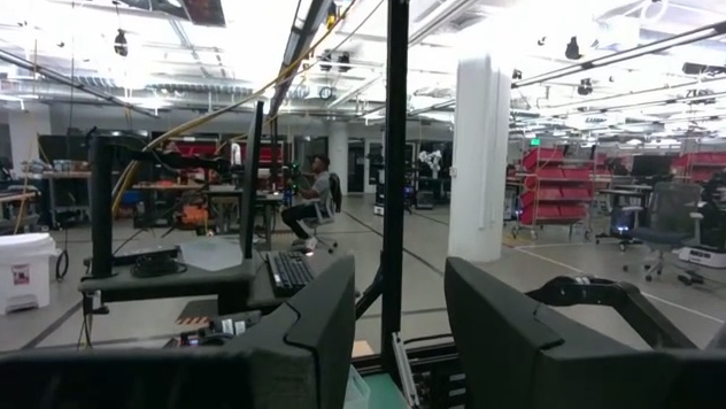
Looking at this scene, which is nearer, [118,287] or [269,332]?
[269,332]

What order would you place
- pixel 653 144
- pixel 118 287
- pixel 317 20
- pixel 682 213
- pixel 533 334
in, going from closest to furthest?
pixel 533 334, pixel 118 287, pixel 317 20, pixel 682 213, pixel 653 144

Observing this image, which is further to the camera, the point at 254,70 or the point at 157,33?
the point at 254,70

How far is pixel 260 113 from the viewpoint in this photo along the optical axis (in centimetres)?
107.0

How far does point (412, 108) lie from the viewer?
597.0cm

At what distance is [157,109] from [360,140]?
10.141 feet

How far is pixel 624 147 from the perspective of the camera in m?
5.395

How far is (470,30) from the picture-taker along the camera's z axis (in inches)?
174.88

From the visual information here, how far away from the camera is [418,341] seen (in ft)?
3.411

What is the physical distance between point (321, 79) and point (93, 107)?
3296mm

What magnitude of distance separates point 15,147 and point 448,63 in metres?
5.867

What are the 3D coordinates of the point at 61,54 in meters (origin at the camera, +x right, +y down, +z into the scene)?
(-3.808, -1.894, 4.710)

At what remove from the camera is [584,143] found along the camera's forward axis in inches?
227.69

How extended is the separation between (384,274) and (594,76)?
6124mm

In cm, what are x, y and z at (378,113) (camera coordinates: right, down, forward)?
(25.4, -147.6, 602.9)

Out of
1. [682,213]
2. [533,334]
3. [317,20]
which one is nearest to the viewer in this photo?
[533,334]

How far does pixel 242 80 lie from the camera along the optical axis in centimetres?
556.7

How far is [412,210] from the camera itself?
672.7 centimetres

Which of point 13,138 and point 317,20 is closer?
point 317,20

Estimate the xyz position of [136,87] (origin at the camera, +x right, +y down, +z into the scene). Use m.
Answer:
(-3.243, -1.668, 5.324)

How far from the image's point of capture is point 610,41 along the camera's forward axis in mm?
4554

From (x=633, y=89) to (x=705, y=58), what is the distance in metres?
0.805

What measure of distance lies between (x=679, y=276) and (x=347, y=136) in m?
4.755
